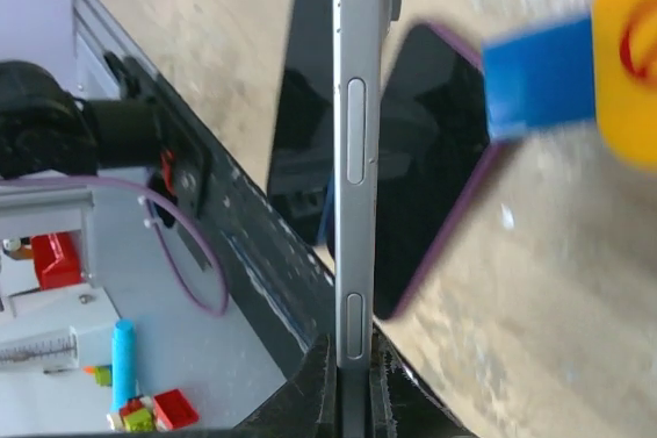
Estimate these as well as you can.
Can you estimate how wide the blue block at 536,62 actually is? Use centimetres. about 3.5 cm
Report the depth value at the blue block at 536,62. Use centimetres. about 15.8 cm
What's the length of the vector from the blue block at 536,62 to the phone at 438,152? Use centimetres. about 7.5 cm
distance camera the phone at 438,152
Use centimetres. about 23.0 cm
